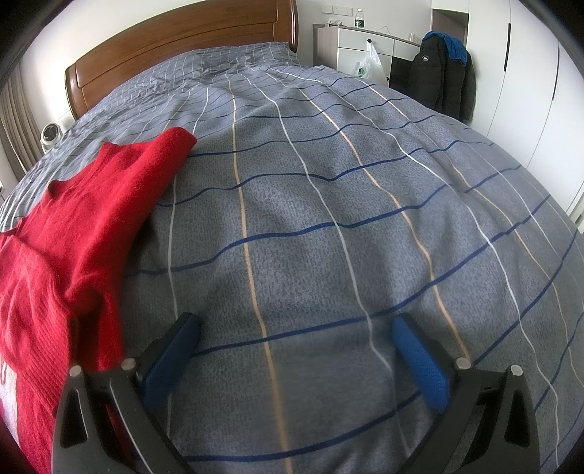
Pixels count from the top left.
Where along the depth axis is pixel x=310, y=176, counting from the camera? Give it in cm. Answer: 14.5 cm.
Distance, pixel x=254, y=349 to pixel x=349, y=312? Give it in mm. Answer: 41 mm.
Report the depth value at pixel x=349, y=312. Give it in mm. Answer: 87 mm.
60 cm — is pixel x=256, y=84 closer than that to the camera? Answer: Yep.
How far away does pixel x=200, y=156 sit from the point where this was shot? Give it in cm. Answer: 16.3 cm.
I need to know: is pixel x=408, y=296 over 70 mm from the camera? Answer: Yep.
